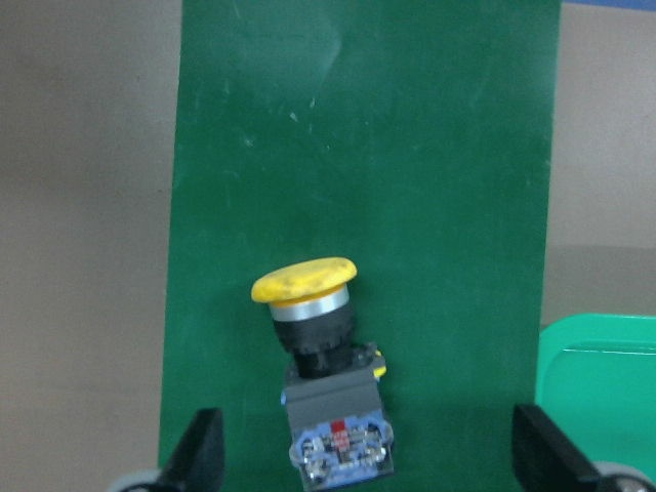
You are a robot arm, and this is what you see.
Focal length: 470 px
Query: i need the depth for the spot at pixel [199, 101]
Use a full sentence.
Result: The distance between the lens and the spot at pixel [199, 101] is 179 mm.
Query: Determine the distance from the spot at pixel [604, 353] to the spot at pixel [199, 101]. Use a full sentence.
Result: The 3D distance between the spot at pixel [604, 353] and the spot at pixel [199, 101] comes to 245 mm.
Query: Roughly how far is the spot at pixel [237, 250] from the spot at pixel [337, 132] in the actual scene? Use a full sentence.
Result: Measured in 3D, the distance from the spot at pixel [237, 250] to the spot at pixel [337, 132] is 59 mm.
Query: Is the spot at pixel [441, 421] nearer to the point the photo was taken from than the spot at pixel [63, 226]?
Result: yep
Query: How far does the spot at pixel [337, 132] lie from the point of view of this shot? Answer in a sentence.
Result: The distance between the camera and the spot at pixel [337, 132] comes out to 182 mm.
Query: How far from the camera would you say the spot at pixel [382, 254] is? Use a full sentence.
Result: The distance from the camera to the spot at pixel [382, 254] is 184 mm.
